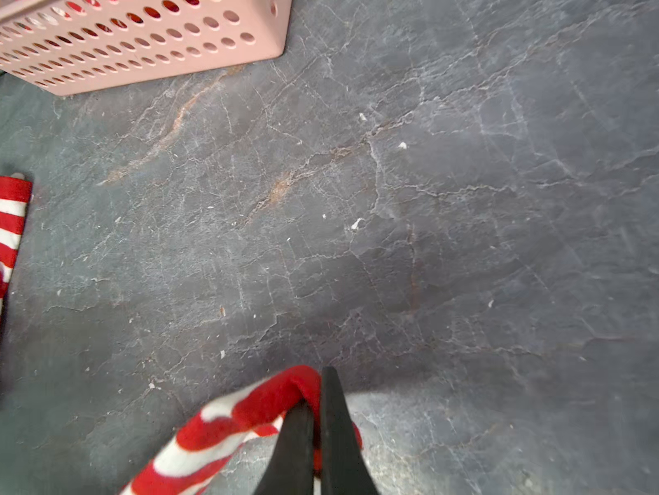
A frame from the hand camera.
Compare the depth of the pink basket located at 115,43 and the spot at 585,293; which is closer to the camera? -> the spot at 585,293
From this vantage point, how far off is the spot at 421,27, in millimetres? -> about 161 millimetres
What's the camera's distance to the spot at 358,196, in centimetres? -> about 16.0 centimetres
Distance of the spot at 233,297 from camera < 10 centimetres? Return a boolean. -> false
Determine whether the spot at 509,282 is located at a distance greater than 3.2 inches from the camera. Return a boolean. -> true
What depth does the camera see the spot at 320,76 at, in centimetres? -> about 17.7 centimetres
